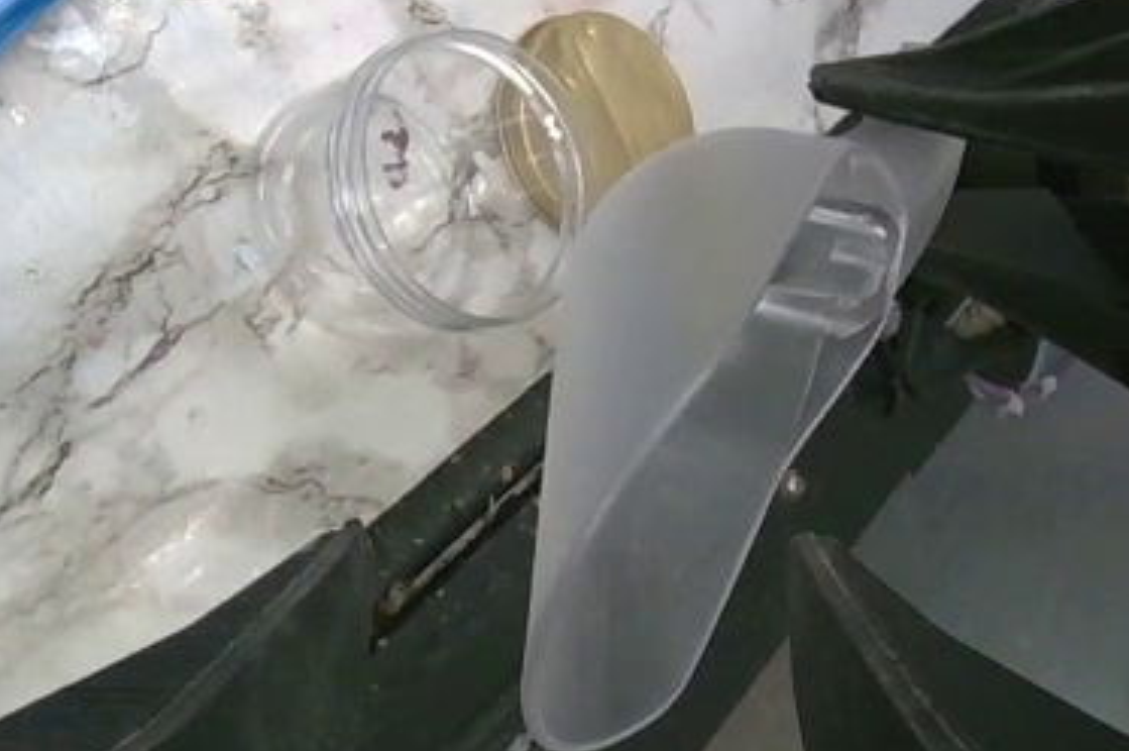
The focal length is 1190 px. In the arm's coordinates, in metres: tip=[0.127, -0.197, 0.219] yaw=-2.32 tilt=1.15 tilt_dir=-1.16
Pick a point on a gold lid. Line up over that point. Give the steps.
Gold lid: at (625, 89)
Spot straight below the gripper: (65, 555)
Error right in the image: about 0.179 m
Error up in the image: about 0.168 m
Image right, in the arm's axes = (cos(yaw), sin(yaw)) = (cos(-2.32), sin(-2.32)) = (-0.681, -0.732)
Image up, in the arm's axes = (-sin(yaw), cos(yaw)) = (0.732, -0.681)
Move = error right * image right + error up * image up = 0.179 * (-0.681, -0.732) + 0.168 * (0.732, -0.681) = (0.001, -0.245) m
Target = tip + move = (0.127, -0.197) + (0.001, -0.245) = (0.128, -0.442) m
Length of the move = sqrt(0.001^2 + (-0.245)^2) = 0.245 m
Already lined up (within 0.02 m)? 0.245 >= 0.02, so no
